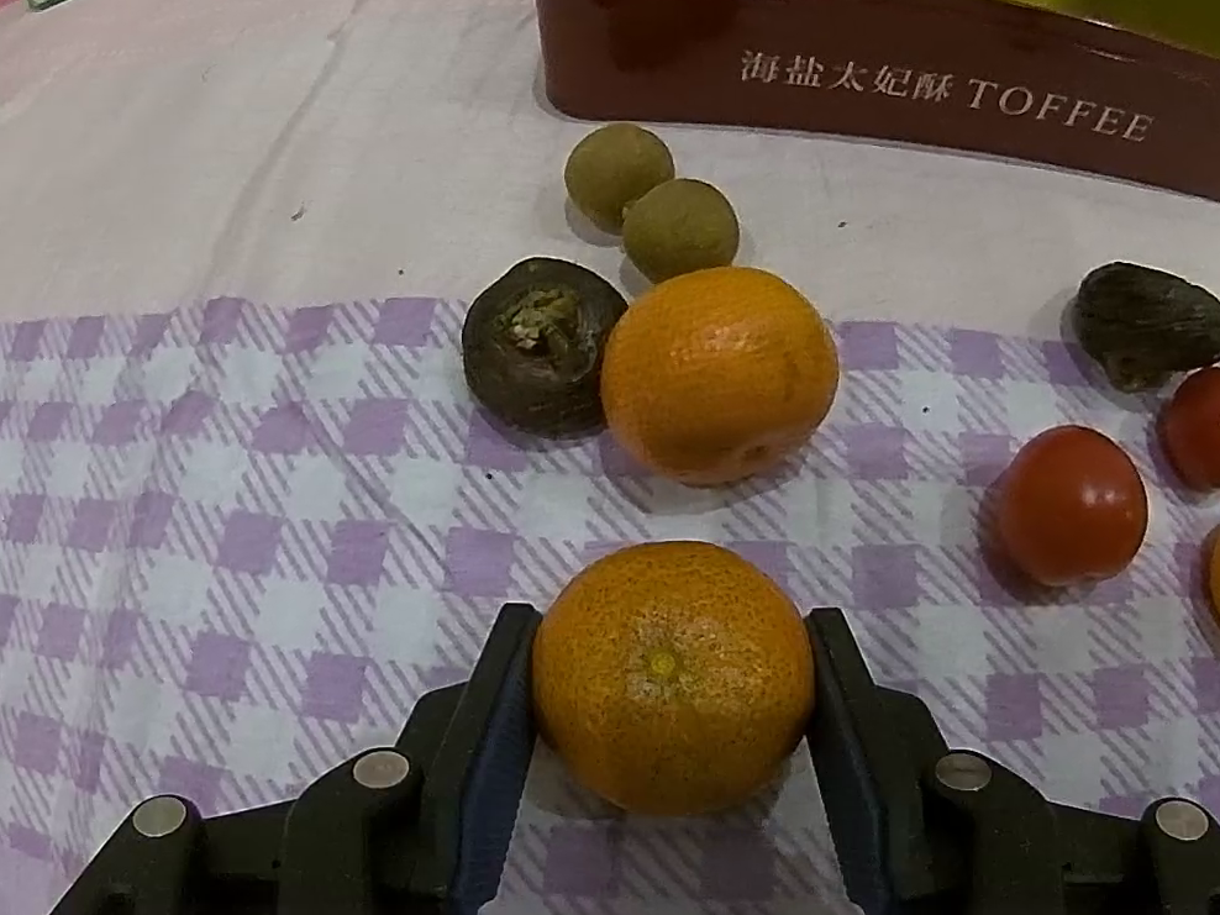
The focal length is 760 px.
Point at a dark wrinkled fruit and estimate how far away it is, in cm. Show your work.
Position in the image: (537, 330)
Edge pixels: (522, 430), (556, 259)
Size in pixels = sqrt((556 - 522)**2 + (430 - 259)**2) = 174 px
Physical size ~ 3.4 cm
Distance = focal length * physical size / size in pixels = 760 * 3.4 / 174 = 14.9 cm
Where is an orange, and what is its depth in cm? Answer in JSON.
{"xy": [674, 669], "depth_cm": 9.5}
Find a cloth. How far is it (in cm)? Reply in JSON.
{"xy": [98, 479], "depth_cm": 14.2}
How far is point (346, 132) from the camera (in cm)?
19.2
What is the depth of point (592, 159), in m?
0.161
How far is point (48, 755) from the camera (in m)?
0.114
